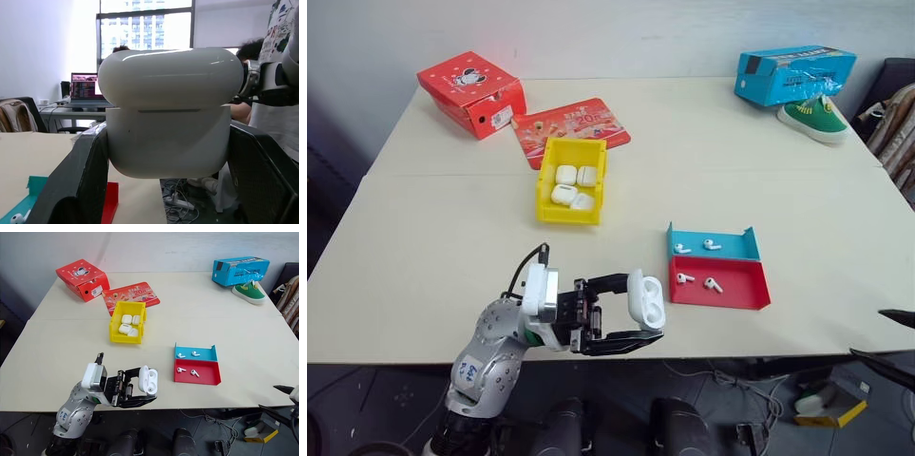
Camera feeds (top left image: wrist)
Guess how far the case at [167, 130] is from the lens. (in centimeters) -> Somewhere near 8.8 cm.
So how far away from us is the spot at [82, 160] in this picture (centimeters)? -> Maybe 6.8 cm.
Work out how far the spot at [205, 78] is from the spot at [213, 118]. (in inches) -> Roughly 0.8 in in a straight line.
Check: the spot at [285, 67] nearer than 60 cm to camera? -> yes
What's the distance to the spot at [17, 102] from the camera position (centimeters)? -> It's 106.8 cm away.
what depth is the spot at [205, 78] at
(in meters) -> That's 0.075 m.
